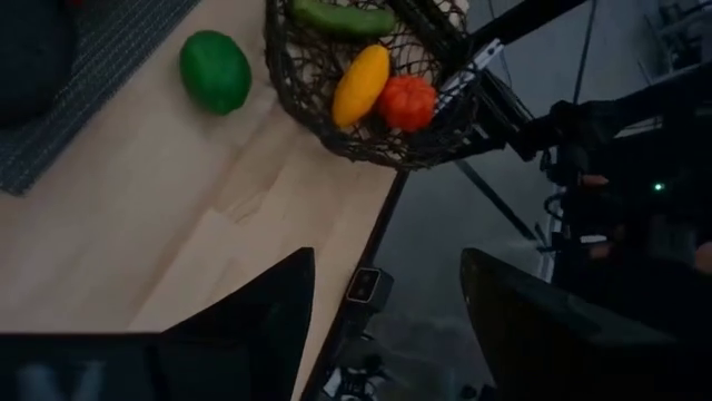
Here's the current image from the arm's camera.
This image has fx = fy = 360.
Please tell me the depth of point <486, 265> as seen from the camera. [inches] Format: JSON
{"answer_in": 4}
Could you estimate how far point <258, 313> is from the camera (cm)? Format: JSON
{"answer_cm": 7}
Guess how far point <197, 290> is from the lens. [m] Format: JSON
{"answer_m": 0.36}
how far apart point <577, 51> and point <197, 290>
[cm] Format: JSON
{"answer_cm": 377}
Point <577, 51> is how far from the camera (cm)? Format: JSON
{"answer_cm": 315}
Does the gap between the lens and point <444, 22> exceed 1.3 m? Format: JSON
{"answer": false}
